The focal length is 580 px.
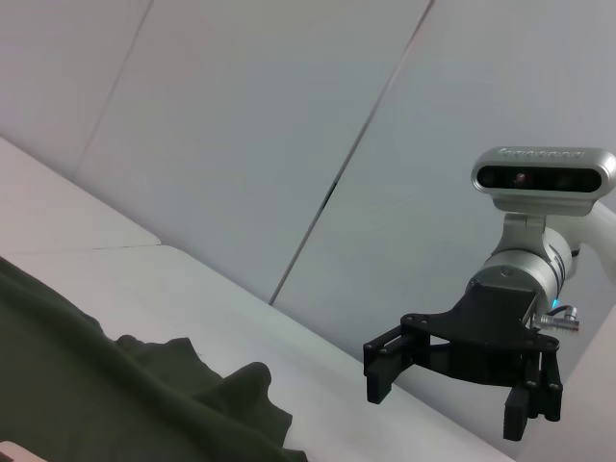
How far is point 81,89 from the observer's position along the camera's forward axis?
3.067ft

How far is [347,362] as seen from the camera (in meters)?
0.786

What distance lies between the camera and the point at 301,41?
2.739 ft

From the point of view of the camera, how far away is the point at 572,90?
743 millimetres

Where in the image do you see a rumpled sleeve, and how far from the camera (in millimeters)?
(192, 384), 491 millimeters

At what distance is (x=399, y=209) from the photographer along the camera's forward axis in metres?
0.810

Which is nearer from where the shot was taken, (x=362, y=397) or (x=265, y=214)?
(x=362, y=397)

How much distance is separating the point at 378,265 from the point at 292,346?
176mm

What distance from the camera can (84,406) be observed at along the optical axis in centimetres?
40.8

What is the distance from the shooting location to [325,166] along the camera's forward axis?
0.835 m

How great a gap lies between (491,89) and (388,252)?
9.99 inches

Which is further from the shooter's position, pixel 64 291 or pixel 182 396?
pixel 64 291

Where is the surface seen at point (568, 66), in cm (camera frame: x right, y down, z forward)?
(33.4, -21.1, 74.3)

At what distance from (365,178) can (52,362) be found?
0.504 metres

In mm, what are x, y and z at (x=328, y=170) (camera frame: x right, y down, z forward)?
(38, -92, 834)

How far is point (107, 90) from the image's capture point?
36.34 inches

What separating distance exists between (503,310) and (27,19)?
88.9 centimetres

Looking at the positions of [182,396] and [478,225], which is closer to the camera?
[182,396]
